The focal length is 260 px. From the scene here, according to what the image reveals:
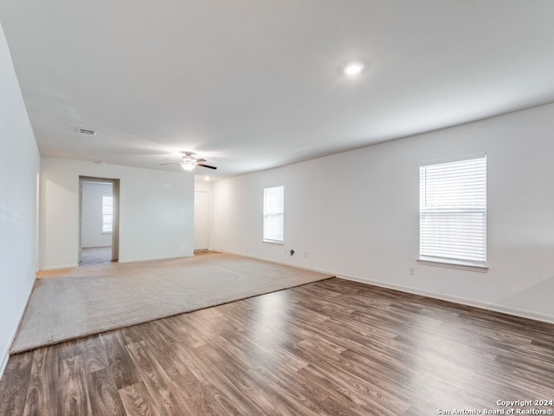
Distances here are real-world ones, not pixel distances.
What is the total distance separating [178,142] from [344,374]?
4.19 metres

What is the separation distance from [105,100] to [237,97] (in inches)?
60.5

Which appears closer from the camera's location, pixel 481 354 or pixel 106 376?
pixel 106 376

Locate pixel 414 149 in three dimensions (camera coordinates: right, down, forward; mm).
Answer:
(2233, -951, 4172)

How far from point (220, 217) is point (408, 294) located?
6.42 m

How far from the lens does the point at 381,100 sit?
293 cm

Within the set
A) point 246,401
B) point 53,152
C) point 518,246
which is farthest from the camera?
point 53,152

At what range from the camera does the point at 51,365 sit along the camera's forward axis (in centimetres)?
210

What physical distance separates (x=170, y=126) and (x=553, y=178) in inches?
195

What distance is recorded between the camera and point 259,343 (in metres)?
2.48

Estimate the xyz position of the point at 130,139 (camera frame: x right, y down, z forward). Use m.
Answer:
(-2.52, -1.17, 4.40)

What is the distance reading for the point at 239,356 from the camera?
2.24 m

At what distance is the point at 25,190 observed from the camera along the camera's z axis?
3.29 m

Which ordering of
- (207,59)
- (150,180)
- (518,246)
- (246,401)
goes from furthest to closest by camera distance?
(150,180) > (518,246) > (207,59) > (246,401)

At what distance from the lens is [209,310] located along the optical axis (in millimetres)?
3357

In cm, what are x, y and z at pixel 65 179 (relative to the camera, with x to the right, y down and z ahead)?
(-488, -65, 591)

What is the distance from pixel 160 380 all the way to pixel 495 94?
4.20m

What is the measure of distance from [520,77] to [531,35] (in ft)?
2.41

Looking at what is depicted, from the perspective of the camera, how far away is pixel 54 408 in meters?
1.62

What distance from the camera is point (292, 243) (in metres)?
6.34

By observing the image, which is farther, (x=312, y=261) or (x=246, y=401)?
(x=312, y=261)

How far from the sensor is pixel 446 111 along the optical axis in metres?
3.22
